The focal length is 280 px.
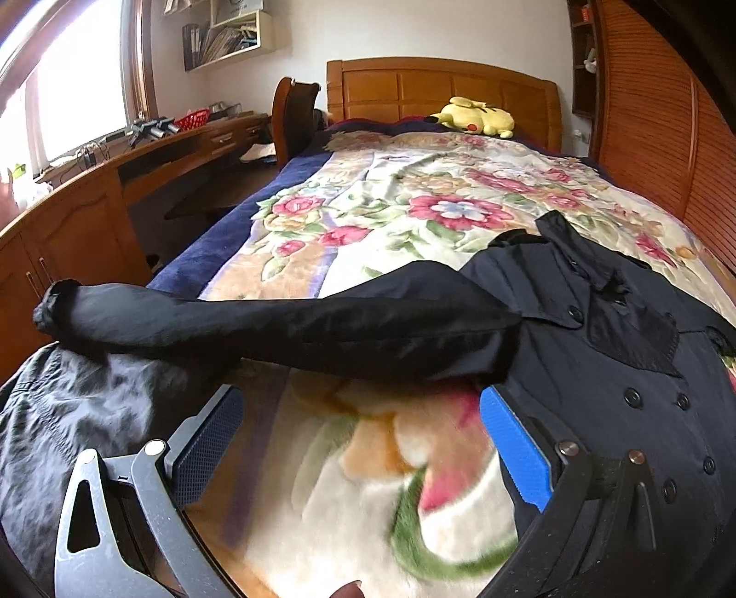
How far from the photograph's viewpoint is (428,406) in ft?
0.660

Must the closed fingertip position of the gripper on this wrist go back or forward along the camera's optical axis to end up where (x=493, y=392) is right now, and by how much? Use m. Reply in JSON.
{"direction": "back", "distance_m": 0.033}

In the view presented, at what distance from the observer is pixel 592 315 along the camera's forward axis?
249 millimetres

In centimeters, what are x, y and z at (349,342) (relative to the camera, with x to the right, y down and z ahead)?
(-0.8, 2.1, 18.2)

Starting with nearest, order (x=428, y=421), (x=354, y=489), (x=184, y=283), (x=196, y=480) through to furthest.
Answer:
(x=196, y=480)
(x=354, y=489)
(x=428, y=421)
(x=184, y=283)

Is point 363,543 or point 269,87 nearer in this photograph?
point 363,543

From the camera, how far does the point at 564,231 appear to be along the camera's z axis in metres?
0.367

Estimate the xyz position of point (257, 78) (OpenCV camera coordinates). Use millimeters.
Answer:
(-671, -1491, 1287)

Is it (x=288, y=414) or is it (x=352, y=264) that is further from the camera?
(x=352, y=264)

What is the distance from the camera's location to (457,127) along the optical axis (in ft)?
3.812

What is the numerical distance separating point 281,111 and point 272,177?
25.8cm

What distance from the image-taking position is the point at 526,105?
3.799ft

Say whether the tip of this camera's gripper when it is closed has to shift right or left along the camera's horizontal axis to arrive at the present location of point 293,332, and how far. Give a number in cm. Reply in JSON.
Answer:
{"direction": "left", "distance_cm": 4.3}

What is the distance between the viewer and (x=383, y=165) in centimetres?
78.6

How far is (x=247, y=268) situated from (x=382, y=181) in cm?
42.6

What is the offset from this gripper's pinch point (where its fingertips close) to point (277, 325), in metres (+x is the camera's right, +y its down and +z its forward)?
(-0.052, -0.025, 0.042)

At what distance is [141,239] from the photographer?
79.5 centimetres

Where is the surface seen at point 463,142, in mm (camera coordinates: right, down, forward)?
(474, -780, 1101)

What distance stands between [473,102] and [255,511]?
1736mm

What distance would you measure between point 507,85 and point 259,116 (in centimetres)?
151.1

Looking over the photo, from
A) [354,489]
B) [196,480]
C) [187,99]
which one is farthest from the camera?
[187,99]

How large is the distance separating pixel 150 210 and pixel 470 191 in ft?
3.599

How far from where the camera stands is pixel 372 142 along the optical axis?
1.098 meters

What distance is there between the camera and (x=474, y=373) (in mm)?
195

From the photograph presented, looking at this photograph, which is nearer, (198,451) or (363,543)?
(198,451)

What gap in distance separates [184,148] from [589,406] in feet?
4.645

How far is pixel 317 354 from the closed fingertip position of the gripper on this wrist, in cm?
5.9
